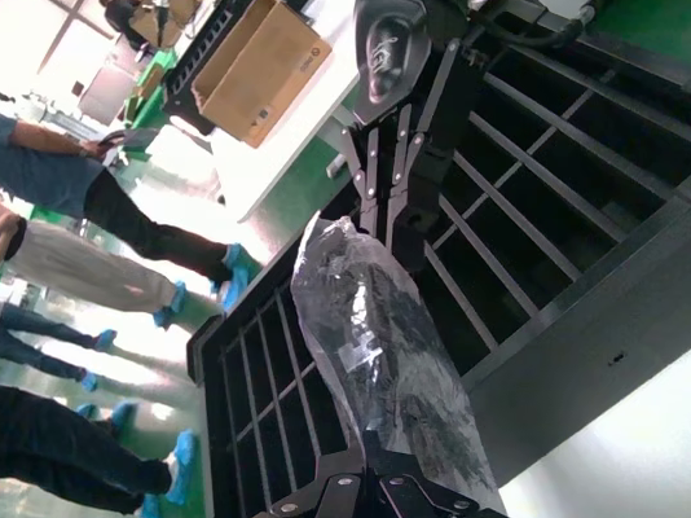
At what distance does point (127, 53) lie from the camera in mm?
5454

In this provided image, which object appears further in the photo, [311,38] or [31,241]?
[31,241]

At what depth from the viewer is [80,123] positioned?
524.9 centimetres

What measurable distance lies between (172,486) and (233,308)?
1776 mm

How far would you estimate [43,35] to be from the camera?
5.53 meters

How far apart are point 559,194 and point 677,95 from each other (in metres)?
0.10

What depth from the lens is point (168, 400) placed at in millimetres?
2488

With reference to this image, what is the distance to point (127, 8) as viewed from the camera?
5.18 meters

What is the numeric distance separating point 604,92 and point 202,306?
2538 millimetres

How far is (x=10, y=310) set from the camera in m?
3.16

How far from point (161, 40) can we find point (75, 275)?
1.27 meters

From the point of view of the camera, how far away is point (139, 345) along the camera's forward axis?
3.07m

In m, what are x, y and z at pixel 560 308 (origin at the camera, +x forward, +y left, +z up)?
(0.334, -0.140, -0.032)

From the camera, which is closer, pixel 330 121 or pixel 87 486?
pixel 330 121

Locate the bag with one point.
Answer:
(382, 339)

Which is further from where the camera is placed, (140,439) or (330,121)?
(140,439)

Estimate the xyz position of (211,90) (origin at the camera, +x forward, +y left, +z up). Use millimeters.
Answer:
(1263, 338, 425)

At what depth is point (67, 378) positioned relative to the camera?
3.34 metres
